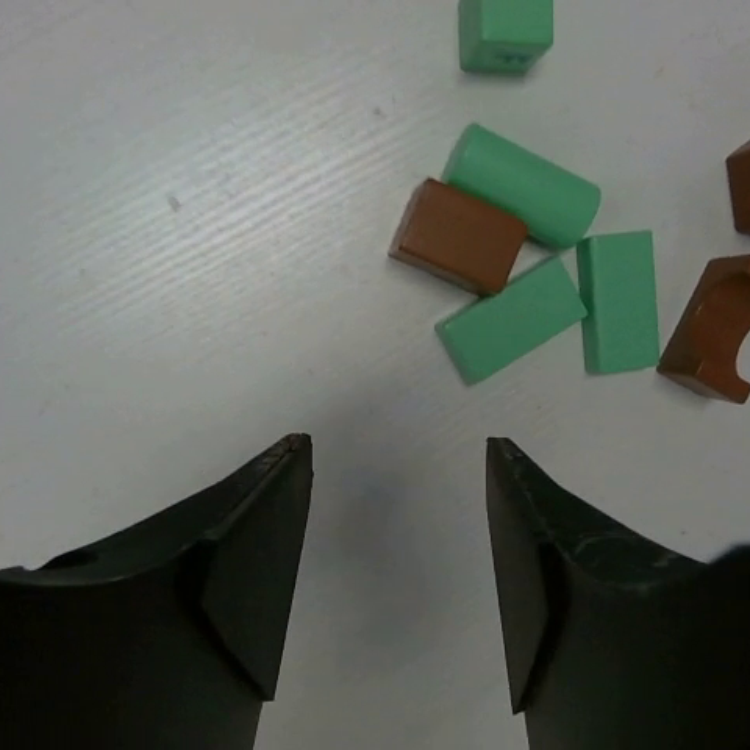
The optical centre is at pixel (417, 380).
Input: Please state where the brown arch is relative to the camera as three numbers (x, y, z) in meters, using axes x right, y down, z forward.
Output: [0.141, -0.025, 0.277]
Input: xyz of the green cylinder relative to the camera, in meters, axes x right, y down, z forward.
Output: [0.041, -0.076, 0.238]
